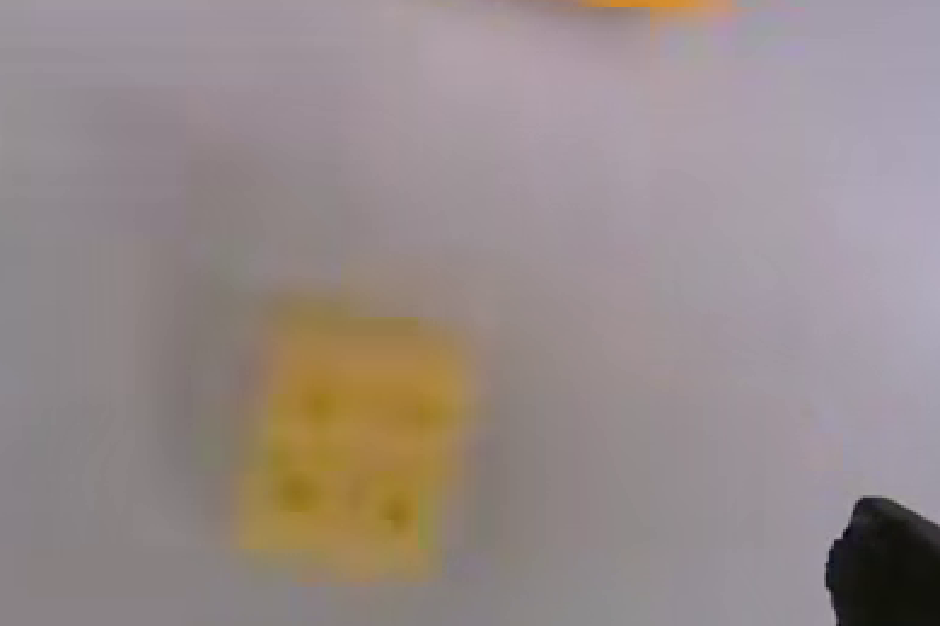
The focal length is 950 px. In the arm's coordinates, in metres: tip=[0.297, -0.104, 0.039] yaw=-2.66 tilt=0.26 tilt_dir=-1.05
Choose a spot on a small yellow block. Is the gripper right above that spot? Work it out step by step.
Small yellow block: pixel (358, 445)
Going straight down, the gripper lands at: (369, 356)
Offset right in the image ≈ -0.003 m
Offset up in the image ≈ -0.016 m
Image right, in the arm's axes = (cos(yaw), sin(yaw)) = (cos(-2.66), sin(-2.66)) = (-0.886, -0.463)
Image up, in the arm's axes = (-sin(yaw), cos(yaw)) = (0.463, -0.886)
Move = offset right × image right + offset up × image up = -0.003 × (-0.886, -0.463) + (-0.016) × (0.463, -0.886) = (-0.005, 0.016) m
Goal = tip + move = (0.297, -0.104) + (-0.005, 0.016) = (0.292, -0.088) m
Distance to move = √((-0.005)² + 0.016²) = 0.017 m
Lined up (within 0.02 m)? 0.017 < 0.02, so yes
